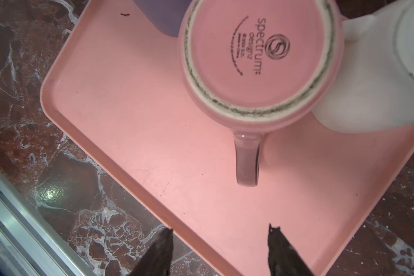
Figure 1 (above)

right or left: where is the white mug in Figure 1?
right
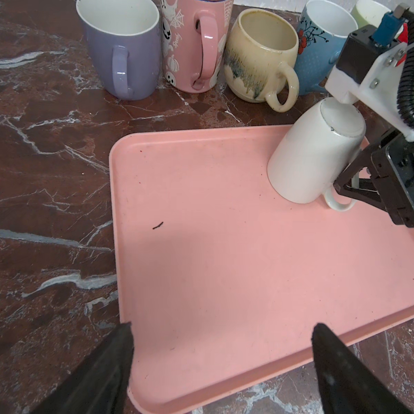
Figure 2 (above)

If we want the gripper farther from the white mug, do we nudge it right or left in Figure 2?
left
